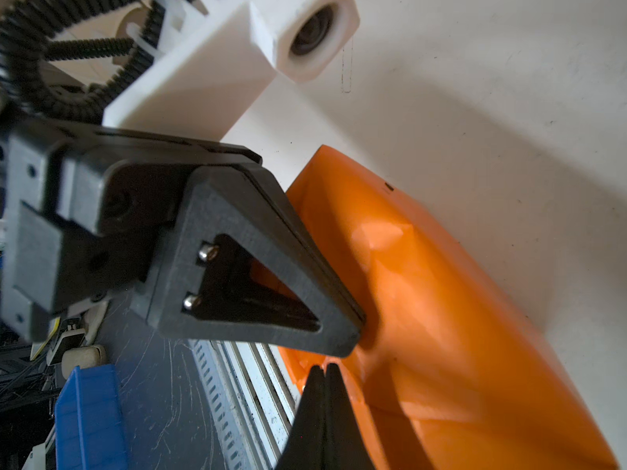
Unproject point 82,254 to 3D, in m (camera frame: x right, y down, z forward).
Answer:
(-0.065, 0.005, 0.077)

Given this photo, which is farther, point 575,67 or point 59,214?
point 575,67

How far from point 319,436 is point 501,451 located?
0.177ft

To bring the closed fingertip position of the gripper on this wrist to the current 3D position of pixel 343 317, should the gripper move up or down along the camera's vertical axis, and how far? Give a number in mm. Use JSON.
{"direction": "up", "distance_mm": 22}

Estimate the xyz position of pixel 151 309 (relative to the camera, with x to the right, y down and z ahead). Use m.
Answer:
(-0.060, 0.026, 0.101)

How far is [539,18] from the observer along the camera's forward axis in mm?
182

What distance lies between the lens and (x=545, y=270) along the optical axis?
168 millimetres

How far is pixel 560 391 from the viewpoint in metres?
0.071

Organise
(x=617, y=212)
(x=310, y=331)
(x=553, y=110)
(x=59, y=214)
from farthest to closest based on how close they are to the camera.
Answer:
(x=553, y=110) → (x=617, y=212) → (x=310, y=331) → (x=59, y=214)

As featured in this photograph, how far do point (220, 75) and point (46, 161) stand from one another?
54 mm

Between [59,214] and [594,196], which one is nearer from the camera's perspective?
[59,214]

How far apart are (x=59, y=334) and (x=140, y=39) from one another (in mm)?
798

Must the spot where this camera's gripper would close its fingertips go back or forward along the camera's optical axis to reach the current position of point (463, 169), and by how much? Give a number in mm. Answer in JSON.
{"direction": "forward", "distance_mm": 108}

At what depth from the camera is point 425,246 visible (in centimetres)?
9.1

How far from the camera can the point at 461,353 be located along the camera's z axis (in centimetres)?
7.9

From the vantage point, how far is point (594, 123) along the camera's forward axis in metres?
0.159

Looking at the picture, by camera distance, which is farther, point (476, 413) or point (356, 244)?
point (356, 244)

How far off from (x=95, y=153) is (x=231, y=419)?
0.353m

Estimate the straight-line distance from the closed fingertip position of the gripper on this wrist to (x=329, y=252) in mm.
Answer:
45

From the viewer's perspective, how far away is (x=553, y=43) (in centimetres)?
17.6

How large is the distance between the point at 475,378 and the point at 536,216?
0.152 meters

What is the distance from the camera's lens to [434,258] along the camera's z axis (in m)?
0.089

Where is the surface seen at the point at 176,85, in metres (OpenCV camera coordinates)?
(-0.044, -0.046, 0.086)

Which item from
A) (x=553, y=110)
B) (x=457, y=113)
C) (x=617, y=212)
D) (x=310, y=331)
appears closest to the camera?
(x=310, y=331)

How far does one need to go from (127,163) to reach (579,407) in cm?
13.6

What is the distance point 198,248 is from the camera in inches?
3.55

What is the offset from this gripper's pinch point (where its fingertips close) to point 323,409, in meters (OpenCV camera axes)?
(0.000, -0.005, -0.024)
